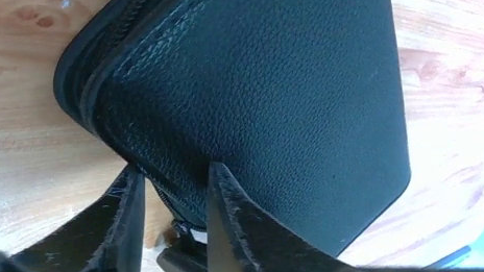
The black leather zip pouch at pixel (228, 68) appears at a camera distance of 138 mm.
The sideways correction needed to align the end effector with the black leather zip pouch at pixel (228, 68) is 16 mm right.
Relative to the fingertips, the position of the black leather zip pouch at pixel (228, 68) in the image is higher.
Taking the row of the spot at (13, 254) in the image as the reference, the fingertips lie above it.
